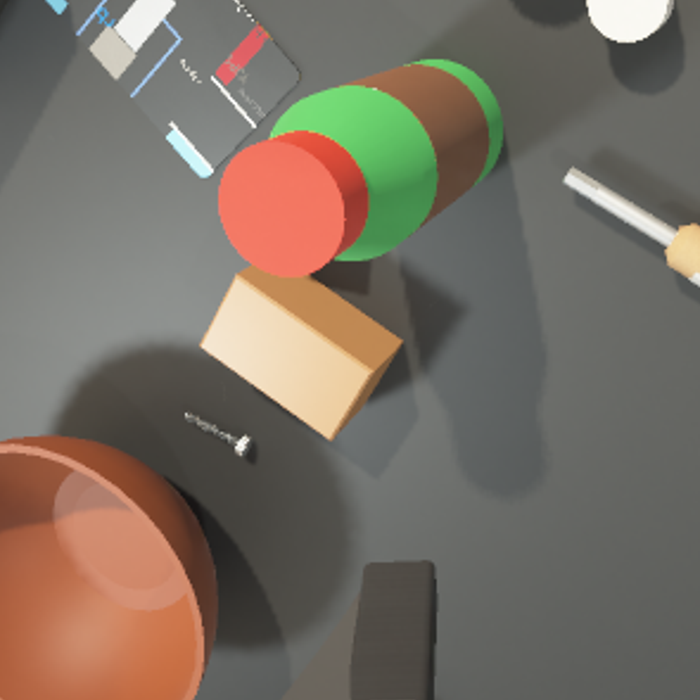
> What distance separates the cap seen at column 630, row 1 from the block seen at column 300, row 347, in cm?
14.5 cm.
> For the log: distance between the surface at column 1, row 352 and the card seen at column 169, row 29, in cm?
15.5 cm.
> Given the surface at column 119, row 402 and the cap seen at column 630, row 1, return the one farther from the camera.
The surface at column 119, row 402.
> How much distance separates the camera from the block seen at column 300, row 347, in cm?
31.4 cm.
